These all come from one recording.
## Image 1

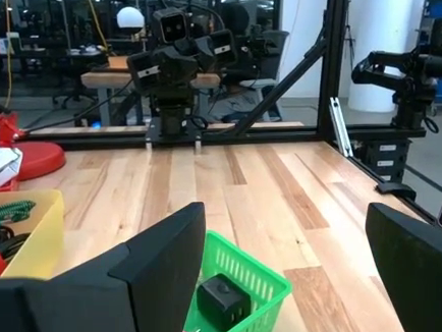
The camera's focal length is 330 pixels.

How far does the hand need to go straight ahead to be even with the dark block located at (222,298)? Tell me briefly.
Around 0.124 metres forward.
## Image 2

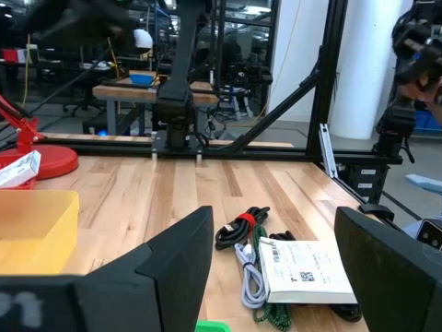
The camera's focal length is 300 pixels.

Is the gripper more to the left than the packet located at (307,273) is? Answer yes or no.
yes
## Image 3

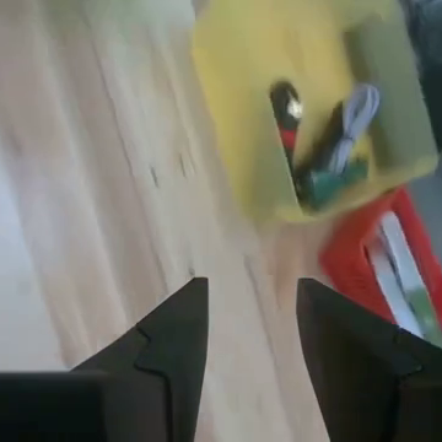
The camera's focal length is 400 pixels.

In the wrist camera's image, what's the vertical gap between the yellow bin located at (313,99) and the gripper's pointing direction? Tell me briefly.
0.031 metres up.
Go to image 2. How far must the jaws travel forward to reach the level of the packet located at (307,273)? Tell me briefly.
Roughly 0.154 metres ahead of the tips.
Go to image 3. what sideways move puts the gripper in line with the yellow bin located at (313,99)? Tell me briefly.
Roughly 0.089 metres to the right.
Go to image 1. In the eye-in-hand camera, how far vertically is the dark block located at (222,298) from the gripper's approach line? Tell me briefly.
0.148 metres down.
